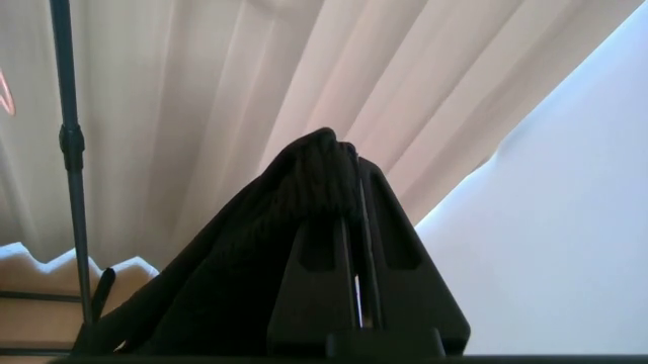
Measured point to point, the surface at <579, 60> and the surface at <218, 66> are 79.9 centimeters apart.
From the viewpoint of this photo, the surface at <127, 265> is 120.3 centimeters away.
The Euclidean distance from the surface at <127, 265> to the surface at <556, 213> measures 135.3 centimeters.
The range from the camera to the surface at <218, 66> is 67.3 centimeters.
